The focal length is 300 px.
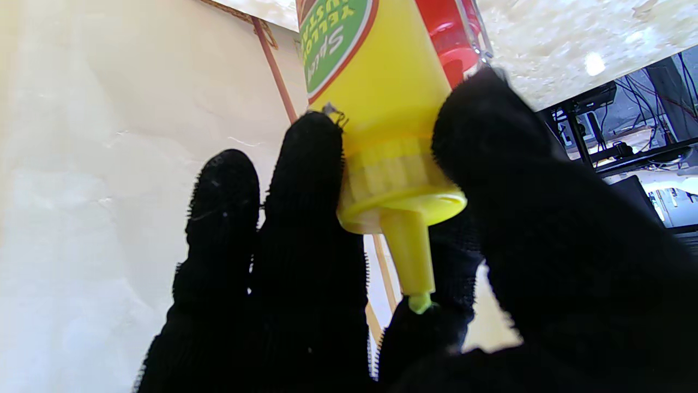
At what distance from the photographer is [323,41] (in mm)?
115

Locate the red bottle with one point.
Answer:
(452,38)

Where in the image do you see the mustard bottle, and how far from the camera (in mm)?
(381,109), 92 mm

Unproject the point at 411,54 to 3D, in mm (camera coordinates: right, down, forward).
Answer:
(25, -47, 99)

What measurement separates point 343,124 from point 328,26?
4.5cm

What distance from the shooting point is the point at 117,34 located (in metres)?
0.211

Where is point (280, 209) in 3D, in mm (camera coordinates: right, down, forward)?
(-17, 4, 88)

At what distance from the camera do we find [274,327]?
0.250 feet

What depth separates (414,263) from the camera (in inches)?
3.52

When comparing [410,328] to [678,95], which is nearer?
[410,328]

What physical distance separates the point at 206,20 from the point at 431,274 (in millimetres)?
301

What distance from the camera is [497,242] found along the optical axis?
0.200 ft

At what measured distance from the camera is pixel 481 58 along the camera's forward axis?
190 mm

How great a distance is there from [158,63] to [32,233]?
14.5 cm

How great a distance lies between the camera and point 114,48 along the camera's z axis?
0.206 metres

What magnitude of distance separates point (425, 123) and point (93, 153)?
0.190 m

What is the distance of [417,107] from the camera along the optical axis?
3.57 inches

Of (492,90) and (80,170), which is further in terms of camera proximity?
(80,170)

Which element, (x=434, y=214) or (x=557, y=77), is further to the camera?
(x=557, y=77)
